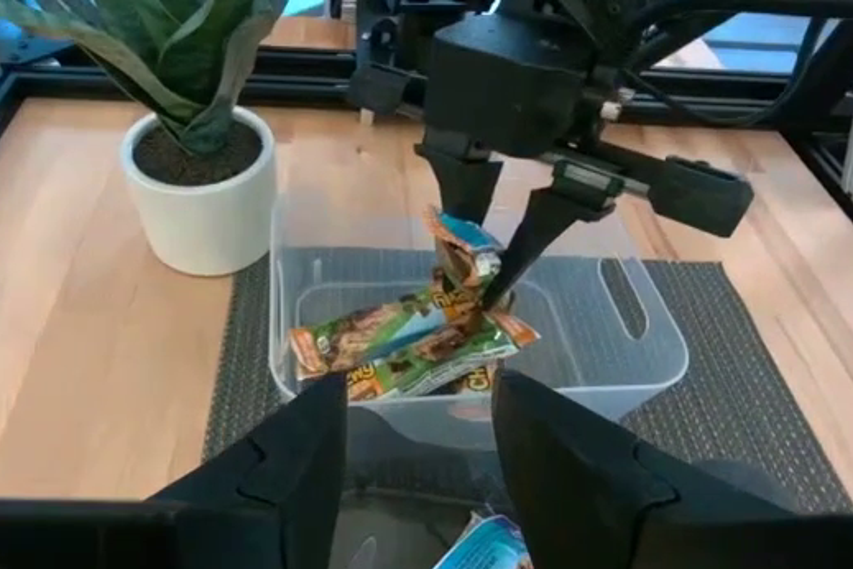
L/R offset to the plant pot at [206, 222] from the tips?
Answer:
101 mm left
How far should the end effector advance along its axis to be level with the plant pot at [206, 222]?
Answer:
222 mm
